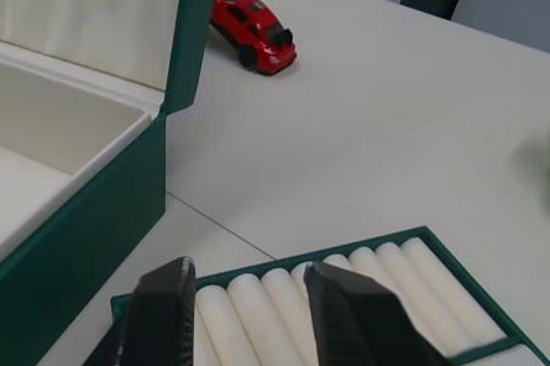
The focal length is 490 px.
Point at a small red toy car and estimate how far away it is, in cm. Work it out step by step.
Position in the image: (242, 19)
Endpoints: (231, 44), (268, 7)
Span in the image = sqrt((268 - 231)^2 + (44 - 7)^2) = 52 px
Real span: about 3.9 cm
Distance from the camera = focal length * real span / span in the image = 490 * 3.9 / 52 = 36.8 cm
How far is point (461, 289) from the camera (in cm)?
21.5
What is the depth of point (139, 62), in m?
0.229
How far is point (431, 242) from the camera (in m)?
0.238
